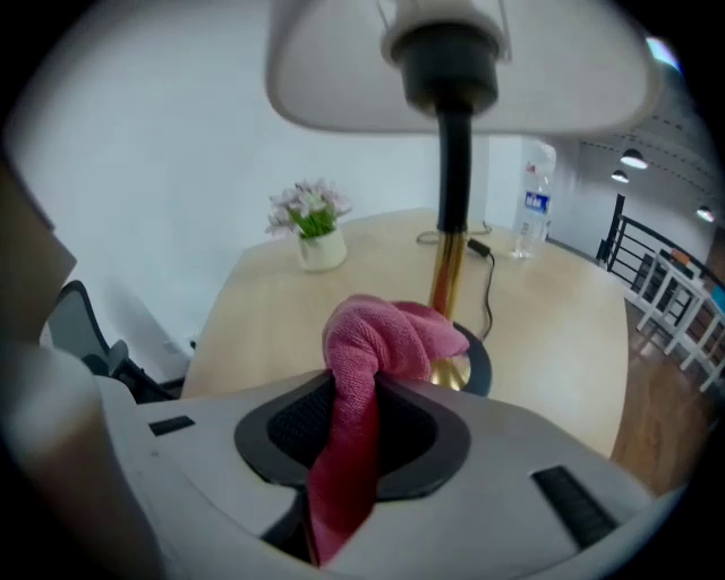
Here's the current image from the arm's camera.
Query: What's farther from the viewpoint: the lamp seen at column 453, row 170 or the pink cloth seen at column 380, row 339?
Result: pink cloth
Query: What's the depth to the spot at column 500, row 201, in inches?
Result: 34.4
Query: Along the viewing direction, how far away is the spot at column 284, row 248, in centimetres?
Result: 58.5
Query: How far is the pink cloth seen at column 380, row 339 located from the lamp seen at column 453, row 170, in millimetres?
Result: 101
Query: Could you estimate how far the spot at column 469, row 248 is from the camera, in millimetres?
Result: 412
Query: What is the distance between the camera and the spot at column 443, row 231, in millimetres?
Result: 88
